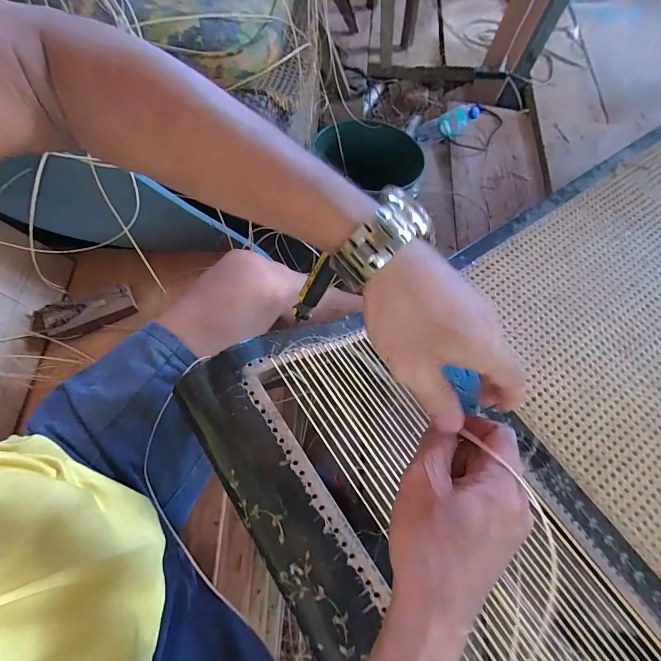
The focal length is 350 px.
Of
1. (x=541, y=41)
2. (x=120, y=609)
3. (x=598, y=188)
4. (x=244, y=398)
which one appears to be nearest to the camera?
(x=120, y=609)

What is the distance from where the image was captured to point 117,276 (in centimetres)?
62.7

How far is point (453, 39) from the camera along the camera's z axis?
4.659 ft

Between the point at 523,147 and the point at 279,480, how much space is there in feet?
4.38

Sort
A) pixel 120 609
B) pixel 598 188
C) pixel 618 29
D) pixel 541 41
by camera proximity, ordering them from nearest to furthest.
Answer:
pixel 120 609
pixel 598 188
pixel 541 41
pixel 618 29

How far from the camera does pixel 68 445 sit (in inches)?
15.77

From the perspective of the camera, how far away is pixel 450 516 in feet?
0.68

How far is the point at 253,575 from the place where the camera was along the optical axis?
0.57 m

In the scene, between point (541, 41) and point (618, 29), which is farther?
point (618, 29)

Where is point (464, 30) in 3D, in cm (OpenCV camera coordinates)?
(55.1, -123.4, 144.4)

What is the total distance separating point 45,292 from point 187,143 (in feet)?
1.80

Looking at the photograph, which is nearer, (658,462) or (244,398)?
(244,398)

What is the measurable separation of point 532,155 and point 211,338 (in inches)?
48.83

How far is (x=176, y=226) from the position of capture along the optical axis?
1.831ft

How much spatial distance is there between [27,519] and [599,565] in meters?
0.63

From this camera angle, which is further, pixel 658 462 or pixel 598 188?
pixel 598 188

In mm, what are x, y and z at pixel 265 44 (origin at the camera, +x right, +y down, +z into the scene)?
(-103, -451, 553)

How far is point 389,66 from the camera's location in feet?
4.35

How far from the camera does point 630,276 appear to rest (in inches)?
24.74

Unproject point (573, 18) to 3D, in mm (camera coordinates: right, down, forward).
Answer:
(1017, -1308, 1469)

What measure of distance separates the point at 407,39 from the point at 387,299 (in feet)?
5.25

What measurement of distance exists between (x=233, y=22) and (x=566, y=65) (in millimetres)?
1459

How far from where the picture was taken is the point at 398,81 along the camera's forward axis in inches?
54.21
